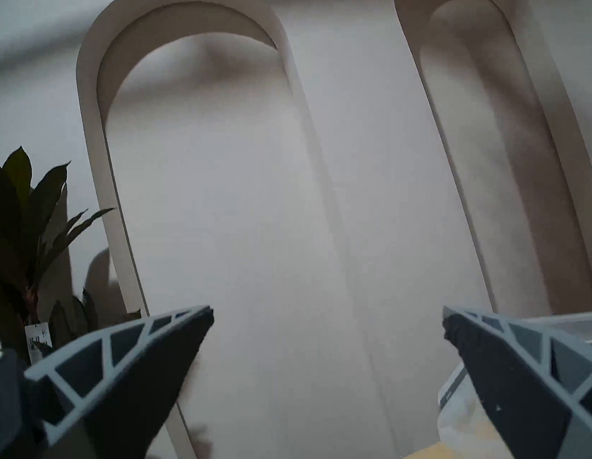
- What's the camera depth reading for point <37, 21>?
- 3.9 feet
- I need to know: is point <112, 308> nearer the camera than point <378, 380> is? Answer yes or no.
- yes
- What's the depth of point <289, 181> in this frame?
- 4.7 feet
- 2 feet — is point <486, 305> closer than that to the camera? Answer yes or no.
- no
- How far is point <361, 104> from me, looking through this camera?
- 4.3 feet
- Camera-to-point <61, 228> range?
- 3.8 feet
